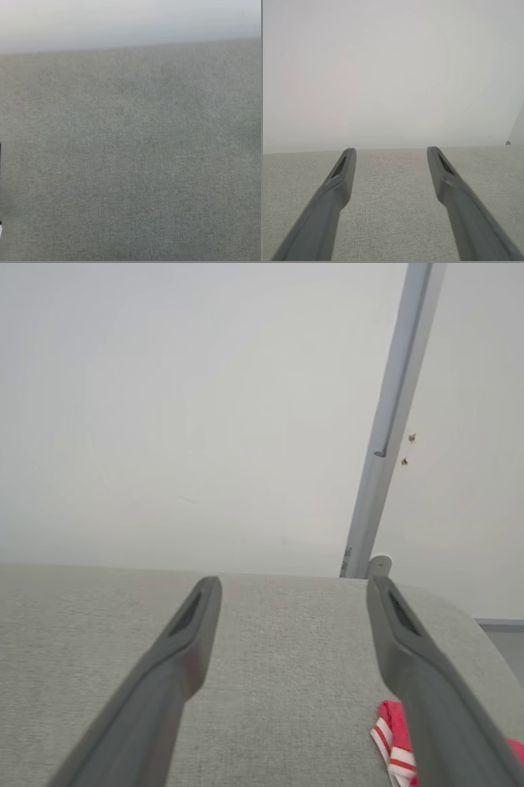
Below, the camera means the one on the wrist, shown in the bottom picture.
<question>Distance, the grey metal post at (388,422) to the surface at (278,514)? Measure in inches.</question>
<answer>8.6 in</answer>
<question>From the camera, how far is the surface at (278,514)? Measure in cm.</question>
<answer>58.0 cm</answer>
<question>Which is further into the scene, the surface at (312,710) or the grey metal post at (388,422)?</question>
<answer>the grey metal post at (388,422)</answer>
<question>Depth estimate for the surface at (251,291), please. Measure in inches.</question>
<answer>16.2 in</answer>
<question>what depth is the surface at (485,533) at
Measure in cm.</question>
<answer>65.0 cm</answer>
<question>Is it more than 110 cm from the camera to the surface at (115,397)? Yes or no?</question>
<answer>no</answer>
